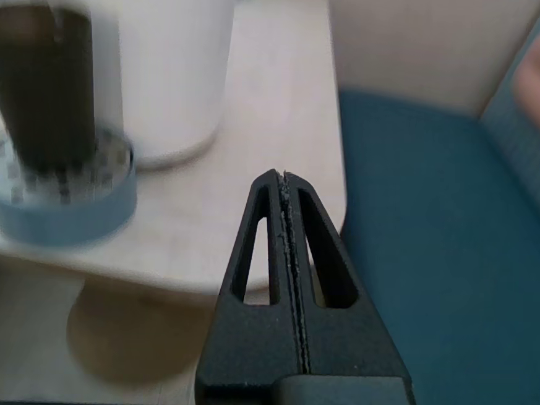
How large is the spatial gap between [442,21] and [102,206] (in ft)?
3.969

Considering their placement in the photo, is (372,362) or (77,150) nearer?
(372,362)

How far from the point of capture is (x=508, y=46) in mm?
1205

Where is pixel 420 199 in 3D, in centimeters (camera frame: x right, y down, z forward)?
(35.7, -0.7, 97.4)

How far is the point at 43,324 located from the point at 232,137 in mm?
835

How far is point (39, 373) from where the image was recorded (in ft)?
2.944

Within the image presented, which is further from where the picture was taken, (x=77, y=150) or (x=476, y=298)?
(x=476, y=298)

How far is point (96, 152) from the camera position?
1.116ft

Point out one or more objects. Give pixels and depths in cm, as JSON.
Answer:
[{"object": "cup", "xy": [31, 83], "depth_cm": 25.4}]

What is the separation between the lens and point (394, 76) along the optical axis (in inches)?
51.72

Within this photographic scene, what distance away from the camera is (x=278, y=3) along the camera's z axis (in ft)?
3.222

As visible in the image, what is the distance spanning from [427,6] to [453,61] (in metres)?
0.193

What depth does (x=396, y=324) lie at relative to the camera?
0.686 meters

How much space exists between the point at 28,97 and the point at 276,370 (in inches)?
10.79

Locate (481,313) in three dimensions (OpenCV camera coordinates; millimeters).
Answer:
(381, 201, 740)

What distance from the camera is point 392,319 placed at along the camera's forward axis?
27.32 inches

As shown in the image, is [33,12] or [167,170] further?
[167,170]

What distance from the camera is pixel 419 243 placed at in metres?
0.852
